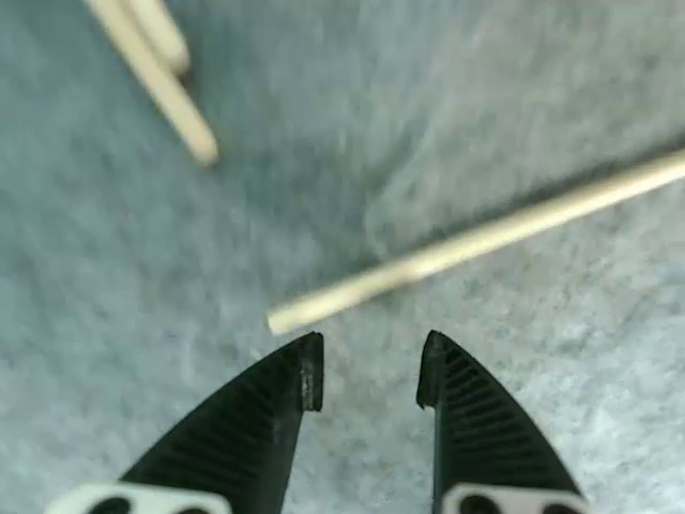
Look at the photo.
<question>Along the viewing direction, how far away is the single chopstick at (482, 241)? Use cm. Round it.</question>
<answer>approximately 13 cm</answer>
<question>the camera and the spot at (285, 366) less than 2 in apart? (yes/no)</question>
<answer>no</answer>
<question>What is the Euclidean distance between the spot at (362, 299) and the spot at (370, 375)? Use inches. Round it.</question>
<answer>approximately 1 in</answer>
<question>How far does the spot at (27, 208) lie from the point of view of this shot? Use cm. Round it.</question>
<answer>approximately 12 cm</answer>
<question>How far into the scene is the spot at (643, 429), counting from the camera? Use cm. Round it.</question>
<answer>approximately 17 cm</answer>
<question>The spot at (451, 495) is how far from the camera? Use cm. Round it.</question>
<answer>approximately 7 cm</answer>
